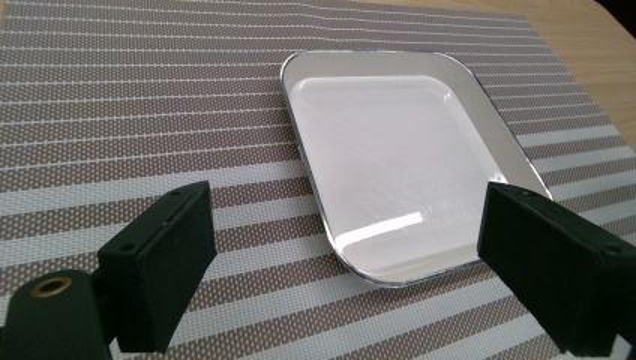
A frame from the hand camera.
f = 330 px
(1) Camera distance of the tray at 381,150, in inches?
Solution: The tray at 381,150 is at a depth of 8.1 inches.
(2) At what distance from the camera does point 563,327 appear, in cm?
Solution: The distance between the lens and point 563,327 is 6.8 centimeters.
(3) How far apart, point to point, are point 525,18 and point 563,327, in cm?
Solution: Measured point to point, point 525,18 and point 563,327 are 39.4 centimeters apart.
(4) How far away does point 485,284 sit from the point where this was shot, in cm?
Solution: Relative to the camera, point 485,284 sits at a depth of 18.2 centimeters.
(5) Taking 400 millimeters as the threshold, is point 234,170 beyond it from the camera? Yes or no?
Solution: no
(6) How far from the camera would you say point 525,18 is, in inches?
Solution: In this image, the depth of point 525,18 is roughly 13.9 inches.
